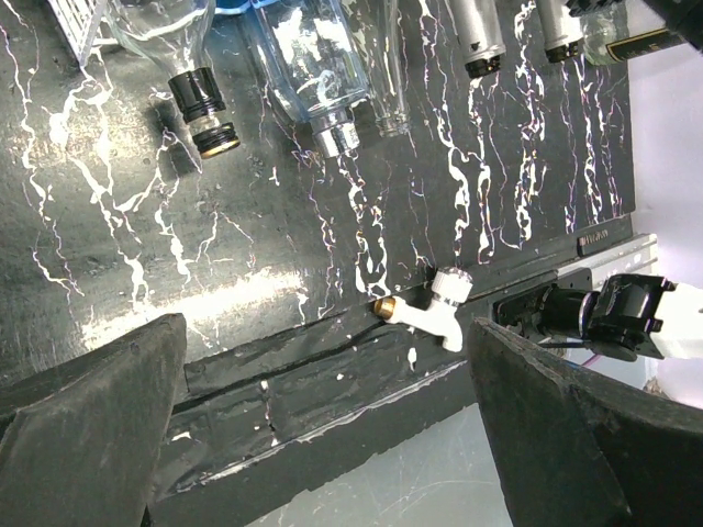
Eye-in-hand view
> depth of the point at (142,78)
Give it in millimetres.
335
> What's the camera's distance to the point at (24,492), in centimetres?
7.0
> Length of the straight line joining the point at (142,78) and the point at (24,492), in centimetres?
32.9
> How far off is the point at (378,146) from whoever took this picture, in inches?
18.1
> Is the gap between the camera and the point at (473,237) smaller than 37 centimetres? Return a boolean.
false
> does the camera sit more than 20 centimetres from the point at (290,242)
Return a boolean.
true
